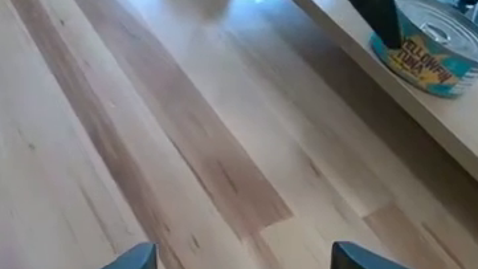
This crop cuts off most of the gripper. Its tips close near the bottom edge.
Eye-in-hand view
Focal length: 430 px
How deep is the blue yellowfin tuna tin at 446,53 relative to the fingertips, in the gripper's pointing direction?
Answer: Around 19.9 cm forward.
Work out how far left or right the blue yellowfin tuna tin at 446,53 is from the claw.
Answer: Maybe 14.6 cm right.
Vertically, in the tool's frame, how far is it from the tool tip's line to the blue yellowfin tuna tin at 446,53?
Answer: Target offset 3.9 cm up.
